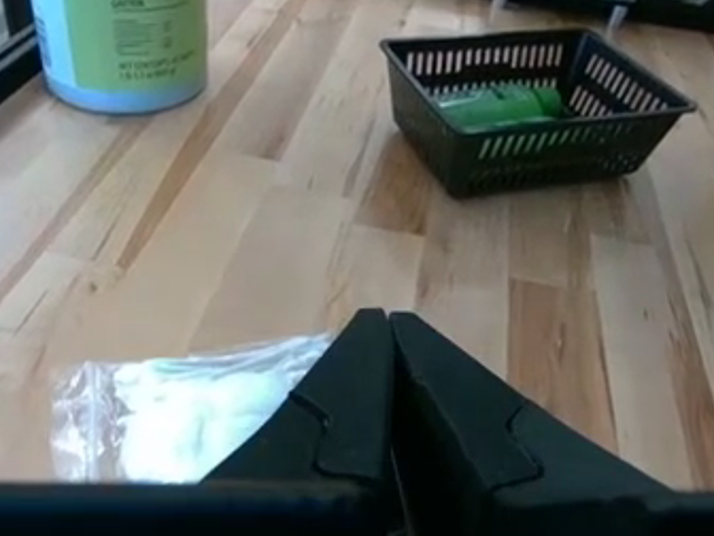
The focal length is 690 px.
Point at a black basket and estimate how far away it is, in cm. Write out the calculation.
Location: (593, 145)
Edge pixels: (396, 120), (691, 102)
Apparent size = sqrt((691 - 396)**2 + (120 - 102)**2) = 296 px
Physical size ~ 16.8 cm
Depth = focal length * physical size / apparent size = 690 * 16.8 / 296 = 39.2 cm
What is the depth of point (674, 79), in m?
0.54
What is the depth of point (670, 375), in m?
0.30
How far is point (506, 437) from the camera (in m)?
0.07
